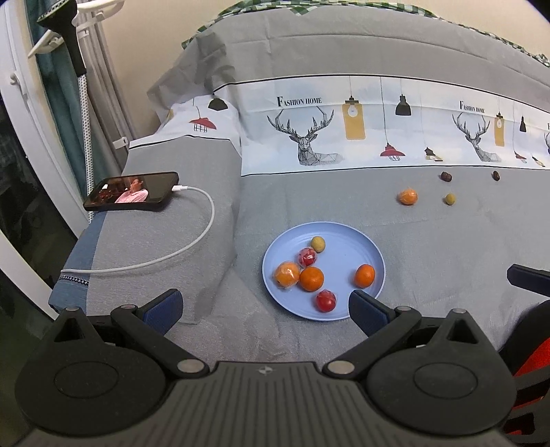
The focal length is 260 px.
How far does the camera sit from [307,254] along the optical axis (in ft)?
1.345

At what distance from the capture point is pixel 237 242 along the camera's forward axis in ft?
1.587

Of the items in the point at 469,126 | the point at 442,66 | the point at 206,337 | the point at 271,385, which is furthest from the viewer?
the point at 469,126

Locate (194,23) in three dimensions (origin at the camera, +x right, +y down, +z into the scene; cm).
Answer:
(-25.6, -71.9, 64.8)

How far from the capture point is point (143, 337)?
7.2 centimetres

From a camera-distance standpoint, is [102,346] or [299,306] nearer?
[102,346]

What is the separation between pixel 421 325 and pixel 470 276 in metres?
0.412

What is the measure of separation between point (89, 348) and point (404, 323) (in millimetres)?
108

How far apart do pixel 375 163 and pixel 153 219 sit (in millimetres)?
566

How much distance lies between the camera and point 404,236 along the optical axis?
1.463 ft

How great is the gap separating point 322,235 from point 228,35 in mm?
600

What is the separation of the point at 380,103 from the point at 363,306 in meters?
0.719

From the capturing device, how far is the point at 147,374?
0.171 feet

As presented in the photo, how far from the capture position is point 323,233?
463 mm

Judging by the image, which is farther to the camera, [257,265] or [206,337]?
[257,265]

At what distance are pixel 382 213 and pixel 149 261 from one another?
0.447 metres

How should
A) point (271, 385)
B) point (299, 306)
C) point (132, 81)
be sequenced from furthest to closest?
point (132, 81), point (299, 306), point (271, 385)

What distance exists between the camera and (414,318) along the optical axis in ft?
0.275

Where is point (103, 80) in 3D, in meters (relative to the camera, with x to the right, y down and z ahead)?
(-0.602, -0.544, 0.673)

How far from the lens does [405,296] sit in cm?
35.5

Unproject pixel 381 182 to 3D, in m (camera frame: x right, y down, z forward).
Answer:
(0.277, -0.115, 0.574)

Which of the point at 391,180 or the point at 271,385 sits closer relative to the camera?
the point at 271,385

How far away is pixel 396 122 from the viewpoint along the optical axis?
2.146ft
